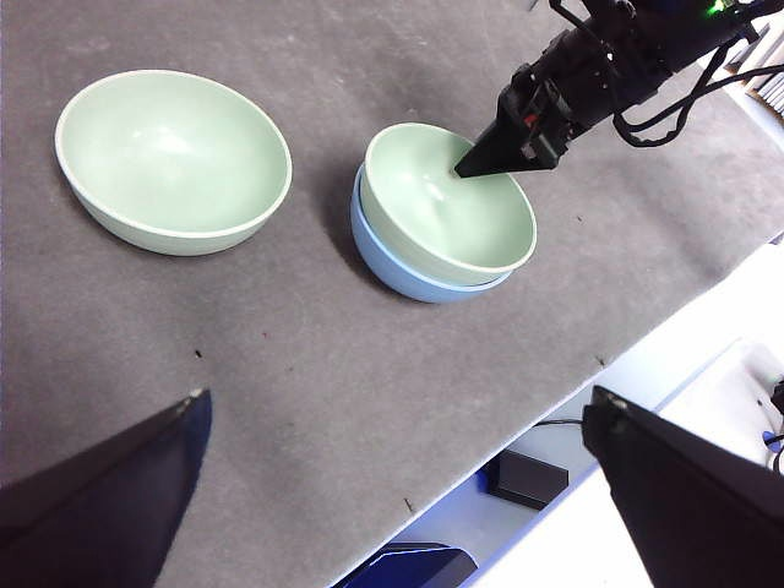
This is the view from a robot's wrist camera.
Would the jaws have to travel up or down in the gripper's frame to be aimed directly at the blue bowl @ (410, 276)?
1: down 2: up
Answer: 1
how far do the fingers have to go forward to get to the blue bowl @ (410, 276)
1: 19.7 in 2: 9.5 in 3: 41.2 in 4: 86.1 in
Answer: 2
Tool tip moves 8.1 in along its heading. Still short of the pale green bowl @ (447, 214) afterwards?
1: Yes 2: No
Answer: 1
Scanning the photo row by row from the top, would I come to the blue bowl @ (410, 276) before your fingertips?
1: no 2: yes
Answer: 2
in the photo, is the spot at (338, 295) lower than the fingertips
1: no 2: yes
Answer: 1
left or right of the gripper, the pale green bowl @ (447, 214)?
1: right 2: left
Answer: 1
